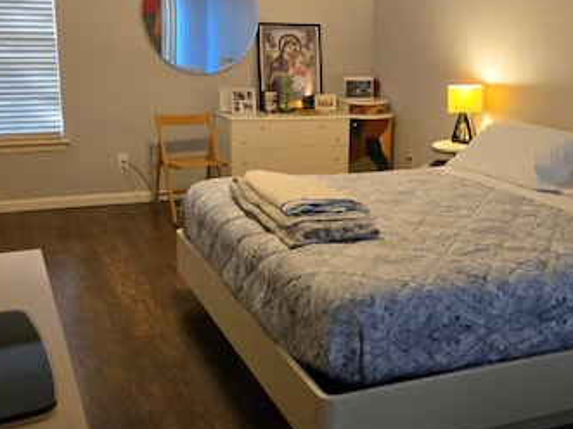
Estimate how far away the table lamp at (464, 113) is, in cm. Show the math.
Edge pixels: (465, 83), (465, 144)
True size: about 38.8 cm
Size in the image = 144 - 83 = 61 px
Focal length: about 730 px
Distance from the camera = focal length * true size / size in the image = 730 * 38.8 / 61 = 464.3 cm
